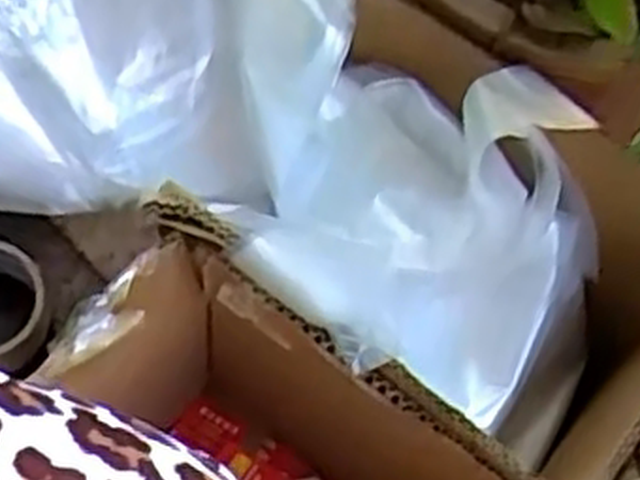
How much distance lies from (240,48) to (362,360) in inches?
7.49

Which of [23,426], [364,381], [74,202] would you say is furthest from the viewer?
[74,202]

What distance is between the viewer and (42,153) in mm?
574

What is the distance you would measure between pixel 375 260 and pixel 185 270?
0.099 m

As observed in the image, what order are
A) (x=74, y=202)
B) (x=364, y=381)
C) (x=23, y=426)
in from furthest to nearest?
(x=74, y=202) > (x=364, y=381) > (x=23, y=426)

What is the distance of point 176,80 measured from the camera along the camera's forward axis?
59.1 cm

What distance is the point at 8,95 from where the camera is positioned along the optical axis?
0.586 m

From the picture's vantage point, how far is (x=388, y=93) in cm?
62.0

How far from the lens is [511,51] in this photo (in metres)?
0.607

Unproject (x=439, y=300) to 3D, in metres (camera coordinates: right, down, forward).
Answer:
(0.060, 0.030, 0.547)

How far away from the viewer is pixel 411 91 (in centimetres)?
62.2

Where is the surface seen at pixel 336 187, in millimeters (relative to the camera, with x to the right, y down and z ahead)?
(8, -28, 585)

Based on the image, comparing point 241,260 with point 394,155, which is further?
point 394,155

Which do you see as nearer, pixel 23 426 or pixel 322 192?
pixel 23 426

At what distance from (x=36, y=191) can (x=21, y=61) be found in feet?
0.239

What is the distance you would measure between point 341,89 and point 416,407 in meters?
0.194

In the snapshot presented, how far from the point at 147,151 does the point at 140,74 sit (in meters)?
0.044

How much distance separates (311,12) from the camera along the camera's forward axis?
61.4 cm

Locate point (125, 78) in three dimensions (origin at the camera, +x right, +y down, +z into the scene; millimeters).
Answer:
(-103, -85, 582)

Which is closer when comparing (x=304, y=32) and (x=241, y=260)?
(x=241, y=260)

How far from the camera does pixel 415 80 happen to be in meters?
0.623

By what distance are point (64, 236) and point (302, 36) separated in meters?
0.285

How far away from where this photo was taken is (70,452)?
0.319m
